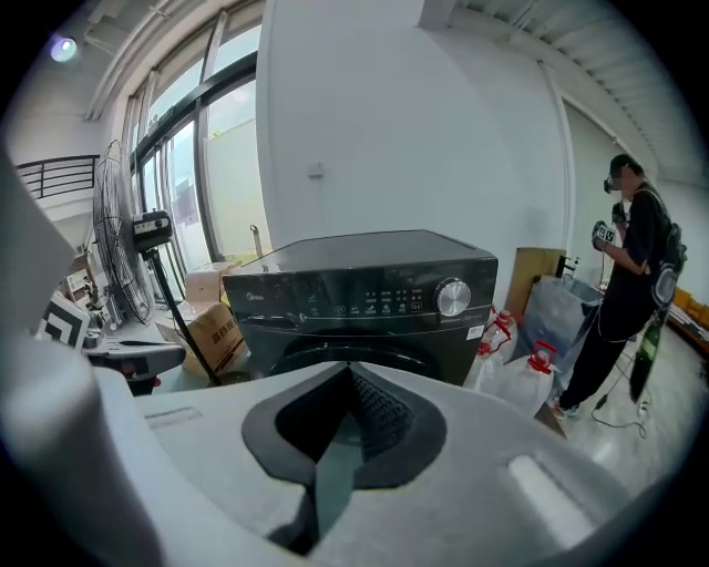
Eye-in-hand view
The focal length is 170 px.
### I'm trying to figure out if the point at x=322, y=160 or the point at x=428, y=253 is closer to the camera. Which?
point at x=428, y=253

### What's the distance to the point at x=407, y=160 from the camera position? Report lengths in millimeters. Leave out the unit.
787

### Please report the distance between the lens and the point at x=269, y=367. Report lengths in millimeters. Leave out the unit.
423

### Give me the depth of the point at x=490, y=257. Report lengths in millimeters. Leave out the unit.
247

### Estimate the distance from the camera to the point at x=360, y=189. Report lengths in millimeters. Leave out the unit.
882

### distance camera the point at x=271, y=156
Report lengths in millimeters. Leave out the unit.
856

